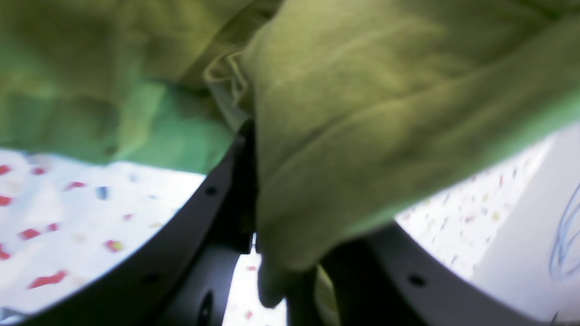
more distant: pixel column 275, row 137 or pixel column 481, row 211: pixel column 481, row 211
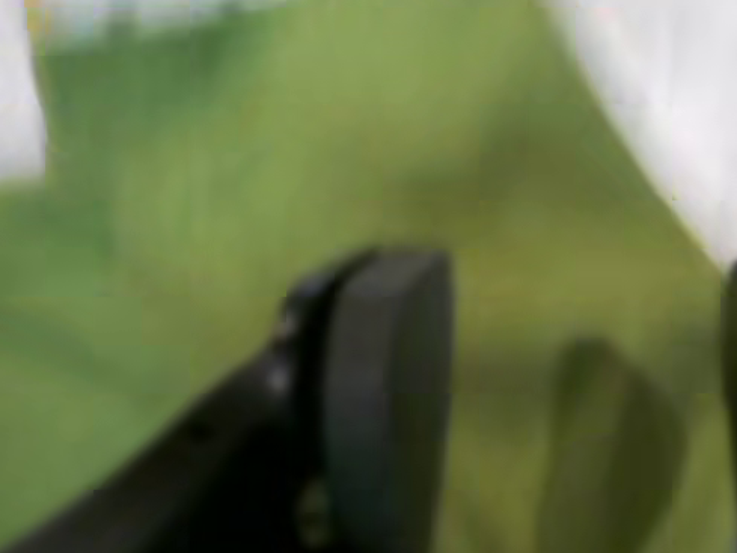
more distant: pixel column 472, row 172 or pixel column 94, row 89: pixel column 94, row 89
